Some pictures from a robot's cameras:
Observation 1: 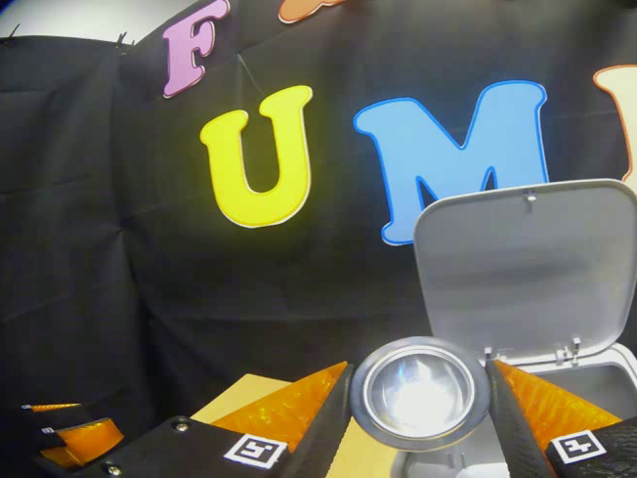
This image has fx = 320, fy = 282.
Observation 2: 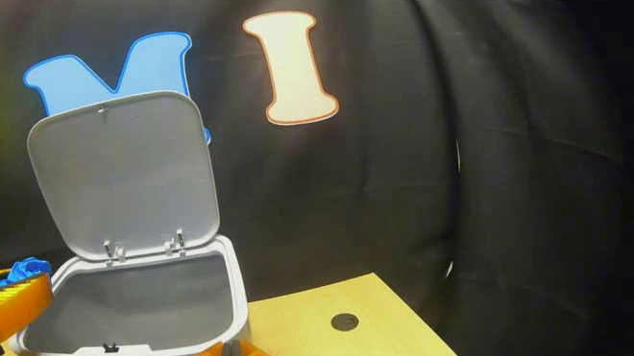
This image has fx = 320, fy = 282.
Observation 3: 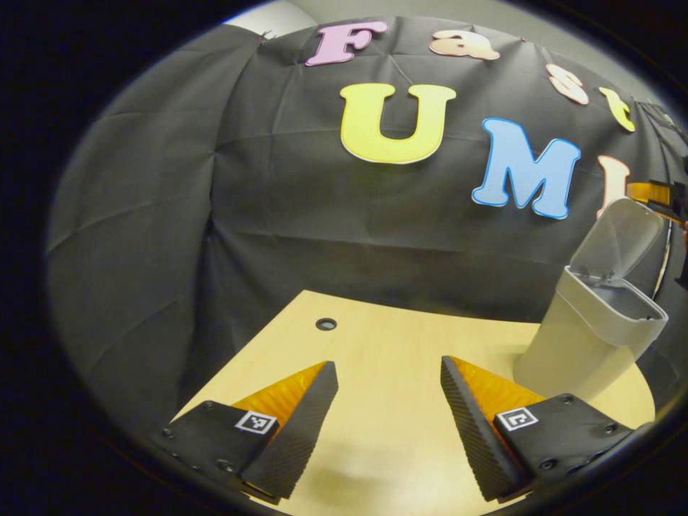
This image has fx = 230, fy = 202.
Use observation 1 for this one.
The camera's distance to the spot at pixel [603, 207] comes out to 16 cm.
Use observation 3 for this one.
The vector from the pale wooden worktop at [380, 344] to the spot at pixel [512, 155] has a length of 72 cm.
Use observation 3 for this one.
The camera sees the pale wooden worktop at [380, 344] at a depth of 51 cm.
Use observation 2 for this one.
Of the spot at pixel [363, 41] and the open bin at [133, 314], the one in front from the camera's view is the open bin at [133, 314].
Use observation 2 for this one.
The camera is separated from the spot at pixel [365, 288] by 70 cm.
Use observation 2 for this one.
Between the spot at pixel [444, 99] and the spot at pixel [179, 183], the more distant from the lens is the spot at pixel [444, 99].
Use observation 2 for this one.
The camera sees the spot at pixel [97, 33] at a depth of 46 cm.
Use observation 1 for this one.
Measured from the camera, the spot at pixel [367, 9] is 50 cm away.
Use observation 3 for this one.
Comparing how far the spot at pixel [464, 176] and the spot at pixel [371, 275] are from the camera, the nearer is the spot at pixel [464, 176].
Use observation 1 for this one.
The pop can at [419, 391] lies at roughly 11 cm from the camera.
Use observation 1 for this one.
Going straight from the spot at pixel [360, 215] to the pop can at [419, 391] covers 49 cm.
